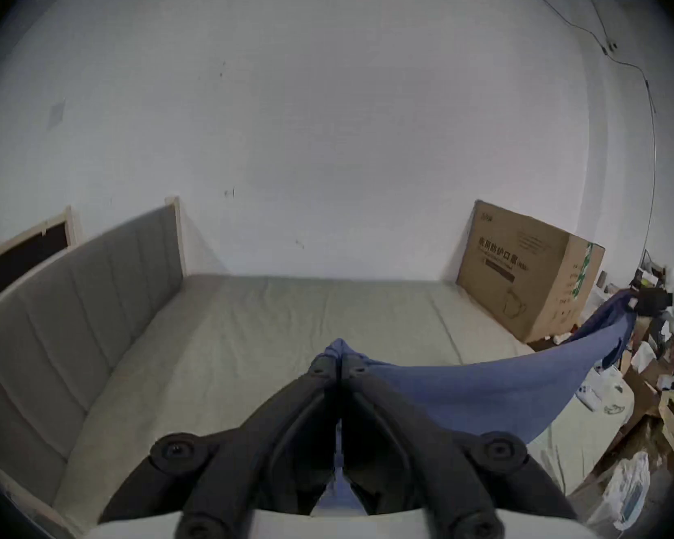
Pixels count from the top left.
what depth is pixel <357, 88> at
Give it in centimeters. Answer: 81.1
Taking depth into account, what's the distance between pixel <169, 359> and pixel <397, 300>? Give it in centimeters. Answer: 91.7
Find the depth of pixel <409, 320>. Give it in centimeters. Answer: 87.4
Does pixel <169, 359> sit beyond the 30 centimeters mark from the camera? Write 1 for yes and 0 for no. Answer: 1
